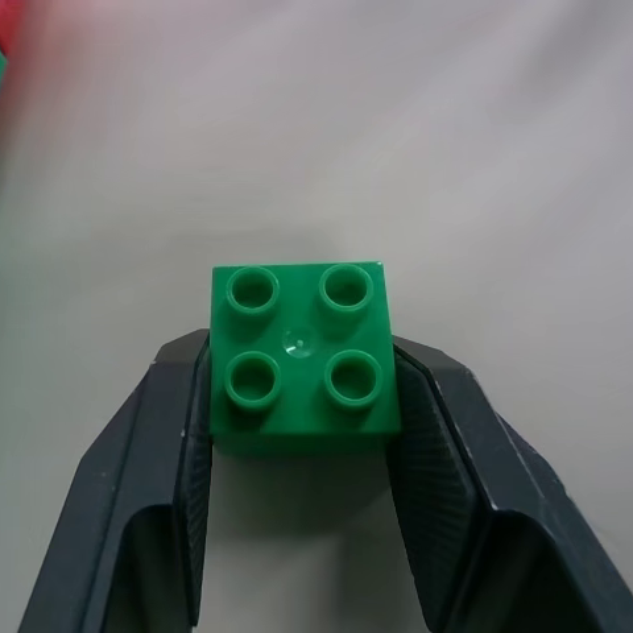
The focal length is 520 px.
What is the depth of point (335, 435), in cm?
7.8
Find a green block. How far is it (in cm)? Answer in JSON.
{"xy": [300, 356], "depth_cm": 8.3}
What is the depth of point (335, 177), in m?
0.124
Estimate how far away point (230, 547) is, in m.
0.093
